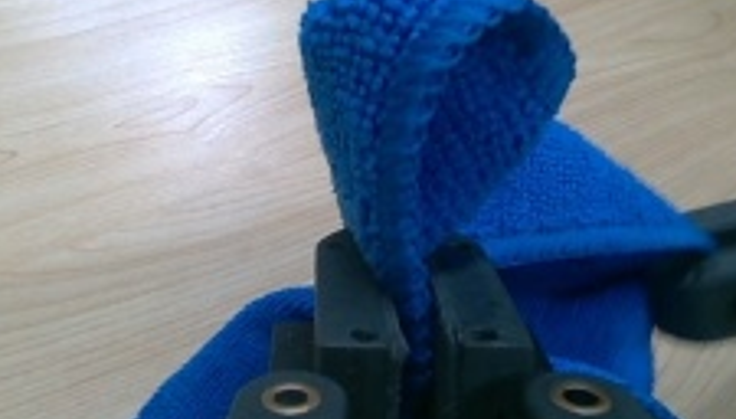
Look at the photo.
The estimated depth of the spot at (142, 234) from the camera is 22.9 cm.
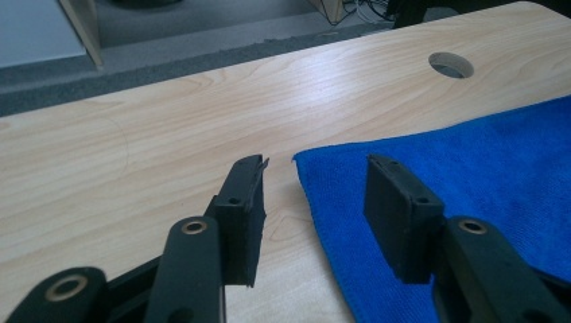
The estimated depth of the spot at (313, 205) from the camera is 19.9 cm.
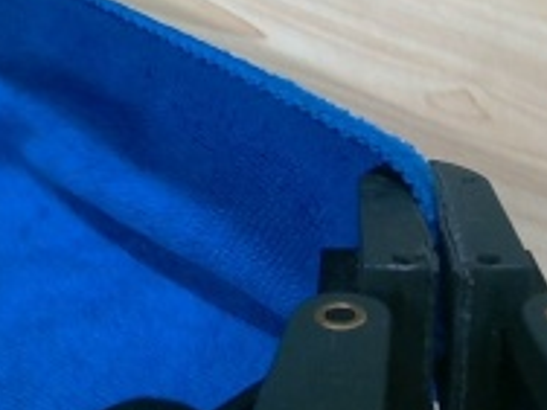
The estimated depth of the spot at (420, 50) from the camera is 21.0 cm.
